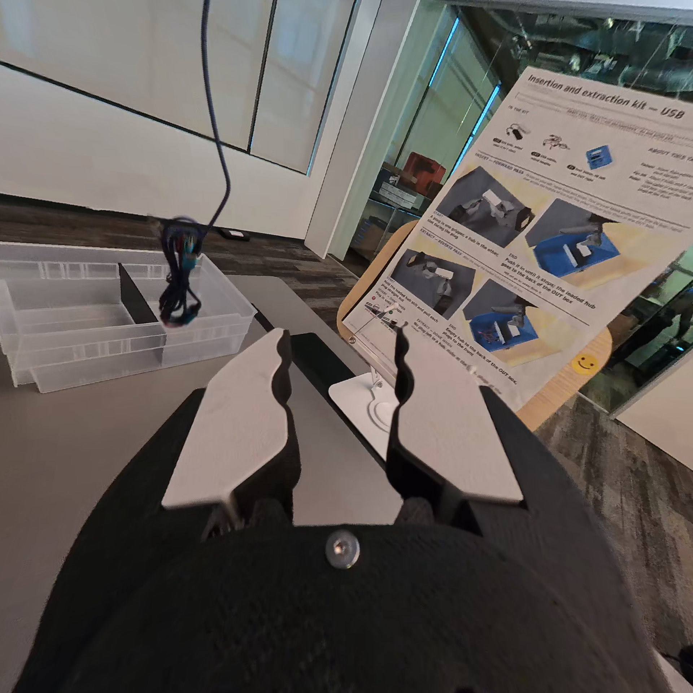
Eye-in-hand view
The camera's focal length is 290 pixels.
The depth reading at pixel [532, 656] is 3.9 centimeters.
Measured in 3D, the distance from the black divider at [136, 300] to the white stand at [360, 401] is 42.7 centimeters.
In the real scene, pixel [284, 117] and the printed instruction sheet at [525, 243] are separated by 320.9 centimeters, point to point.
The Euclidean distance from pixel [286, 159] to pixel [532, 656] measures 359.2 centimeters.
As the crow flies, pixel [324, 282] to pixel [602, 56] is 350.5 centimeters.
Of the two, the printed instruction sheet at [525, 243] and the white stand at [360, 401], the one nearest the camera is the printed instruction sheet.
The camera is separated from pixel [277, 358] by 10.5 centimeters.
